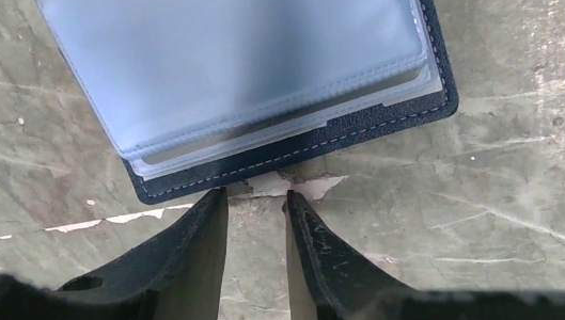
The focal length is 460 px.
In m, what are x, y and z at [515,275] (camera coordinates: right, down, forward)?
(0.077, 0.038, 0.153)

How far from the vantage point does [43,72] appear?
14.5 cm

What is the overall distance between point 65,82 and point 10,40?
0.070 feet

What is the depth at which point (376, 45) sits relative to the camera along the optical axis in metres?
0.113

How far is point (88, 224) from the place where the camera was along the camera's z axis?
170 mm

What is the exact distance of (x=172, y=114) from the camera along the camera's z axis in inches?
5.00

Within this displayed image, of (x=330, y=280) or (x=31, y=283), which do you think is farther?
(x=31, y=283)

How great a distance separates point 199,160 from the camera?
0.137m

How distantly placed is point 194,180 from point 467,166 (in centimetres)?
8.3

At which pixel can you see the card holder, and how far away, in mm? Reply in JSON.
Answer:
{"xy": [251, 48], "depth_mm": 117}

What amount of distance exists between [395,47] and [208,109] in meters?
0.051

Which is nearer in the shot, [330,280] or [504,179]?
[330,280]

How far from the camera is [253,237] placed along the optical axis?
0.531ft

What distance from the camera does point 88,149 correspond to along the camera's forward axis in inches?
6.13

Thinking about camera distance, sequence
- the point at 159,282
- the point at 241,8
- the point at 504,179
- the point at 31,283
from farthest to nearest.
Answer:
the point at 31,283 → the point at 504,179 → the point at 241,8 → the point at 159,282

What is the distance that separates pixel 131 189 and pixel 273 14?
0.083 meters

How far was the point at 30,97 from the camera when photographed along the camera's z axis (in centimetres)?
15.0

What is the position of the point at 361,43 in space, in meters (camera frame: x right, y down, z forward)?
(0.020, -0.029, 0.114)
